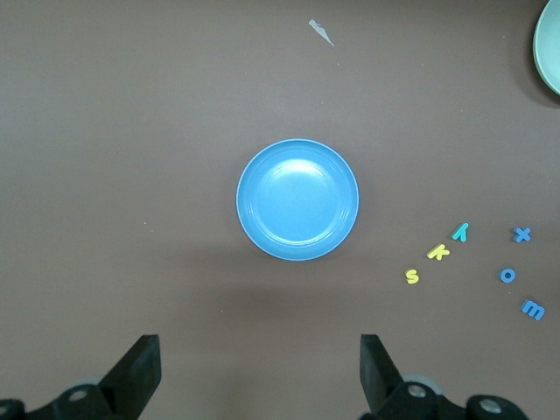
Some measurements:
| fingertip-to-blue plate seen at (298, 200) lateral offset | 0.036 meters right |
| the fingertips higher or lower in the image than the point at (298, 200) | lower |
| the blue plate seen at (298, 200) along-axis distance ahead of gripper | 0.407 meters |
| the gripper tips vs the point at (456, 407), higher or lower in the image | higher |
